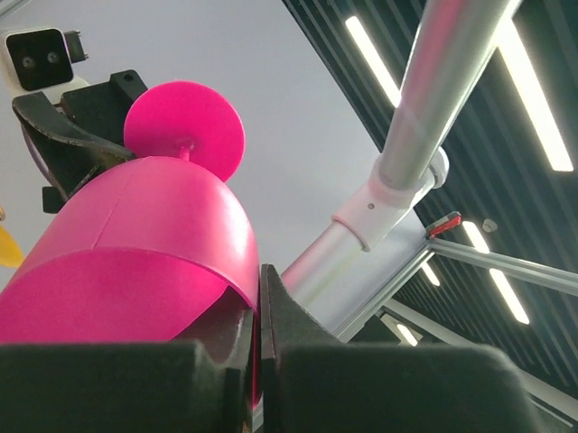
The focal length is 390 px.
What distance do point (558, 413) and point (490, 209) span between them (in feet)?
8.066

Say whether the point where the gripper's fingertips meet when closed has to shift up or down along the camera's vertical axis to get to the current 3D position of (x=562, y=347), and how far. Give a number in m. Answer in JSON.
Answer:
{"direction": "down", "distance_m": 1.234}

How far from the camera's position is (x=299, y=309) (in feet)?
0.317

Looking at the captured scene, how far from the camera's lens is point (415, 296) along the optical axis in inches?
205.04

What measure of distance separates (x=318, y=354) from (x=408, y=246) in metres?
1.147

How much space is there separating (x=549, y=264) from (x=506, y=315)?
139.6 cm

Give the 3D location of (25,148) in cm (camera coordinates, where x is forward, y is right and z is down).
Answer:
(73.4, -52.3, -13.5)

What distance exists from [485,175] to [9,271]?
2.832 meters

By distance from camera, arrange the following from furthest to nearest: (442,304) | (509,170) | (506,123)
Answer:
1. (442,304)
2. (509,170)
3. (506,123)

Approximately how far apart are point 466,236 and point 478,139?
1249 millimetres

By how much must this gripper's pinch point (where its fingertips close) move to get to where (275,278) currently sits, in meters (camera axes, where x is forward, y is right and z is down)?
(-0.024, 0.007, -0.001)

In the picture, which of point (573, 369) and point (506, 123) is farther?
point (573, 369)

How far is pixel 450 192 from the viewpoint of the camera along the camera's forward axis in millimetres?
3253

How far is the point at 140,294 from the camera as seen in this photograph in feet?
0.508

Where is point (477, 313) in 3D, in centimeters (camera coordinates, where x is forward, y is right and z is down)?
(464.8, 219.6, 113.9)

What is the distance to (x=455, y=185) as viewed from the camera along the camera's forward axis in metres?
3.125

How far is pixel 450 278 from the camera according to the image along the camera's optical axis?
178.38 inches

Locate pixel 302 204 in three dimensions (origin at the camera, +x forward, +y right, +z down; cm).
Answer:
(97.9, 3.3, -3.0)

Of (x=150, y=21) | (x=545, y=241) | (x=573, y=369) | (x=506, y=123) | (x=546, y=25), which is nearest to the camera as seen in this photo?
(x=150, y=21)

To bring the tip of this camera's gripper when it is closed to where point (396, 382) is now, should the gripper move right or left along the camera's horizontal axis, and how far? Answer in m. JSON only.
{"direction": "right", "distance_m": 0.020}

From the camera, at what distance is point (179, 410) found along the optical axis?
0.030m

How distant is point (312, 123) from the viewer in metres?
0.958

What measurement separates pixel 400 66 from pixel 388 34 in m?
0.225

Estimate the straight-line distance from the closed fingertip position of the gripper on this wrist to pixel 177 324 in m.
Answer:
0.041

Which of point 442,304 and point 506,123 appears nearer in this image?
point 506,123

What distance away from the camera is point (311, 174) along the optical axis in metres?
0.976

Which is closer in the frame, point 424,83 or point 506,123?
point 424,83
